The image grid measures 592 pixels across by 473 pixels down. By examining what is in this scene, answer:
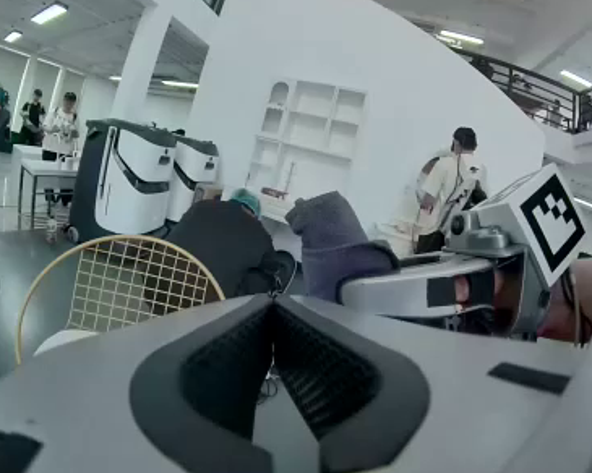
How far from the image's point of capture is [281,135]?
2.249 m

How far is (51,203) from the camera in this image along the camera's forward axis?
5.865 feet

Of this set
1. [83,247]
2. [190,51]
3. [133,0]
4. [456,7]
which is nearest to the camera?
[83,247]

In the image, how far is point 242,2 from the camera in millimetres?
2125

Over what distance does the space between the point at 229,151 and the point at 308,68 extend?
1.249 metres

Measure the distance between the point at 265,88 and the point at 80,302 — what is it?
2500 mm

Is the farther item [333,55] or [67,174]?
[333,55]

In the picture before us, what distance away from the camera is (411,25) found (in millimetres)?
1851

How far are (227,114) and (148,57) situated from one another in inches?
42.15

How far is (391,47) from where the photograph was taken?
6.353 feet

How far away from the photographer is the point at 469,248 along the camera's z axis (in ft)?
0.607

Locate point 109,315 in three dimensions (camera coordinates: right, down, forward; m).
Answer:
(-1.094, 0.537, 1.269)

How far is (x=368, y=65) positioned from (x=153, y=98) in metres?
5.223

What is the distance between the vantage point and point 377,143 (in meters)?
2.164

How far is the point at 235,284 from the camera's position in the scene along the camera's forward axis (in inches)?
45.21

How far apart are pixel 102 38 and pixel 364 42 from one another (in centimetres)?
435.9

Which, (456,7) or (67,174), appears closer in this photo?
(67,174)

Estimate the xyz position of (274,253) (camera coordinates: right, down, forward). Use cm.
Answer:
(-10.9, 9.1, 130.3)

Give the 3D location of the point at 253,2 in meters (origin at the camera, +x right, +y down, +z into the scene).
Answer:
(-0.468, -2.850, 2.098)

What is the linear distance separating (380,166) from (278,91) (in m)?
1.280

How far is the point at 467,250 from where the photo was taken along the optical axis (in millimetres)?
187

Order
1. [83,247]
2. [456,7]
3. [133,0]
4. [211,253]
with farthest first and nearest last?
[456,7] → [133,0] → [211,253] → [83,247]
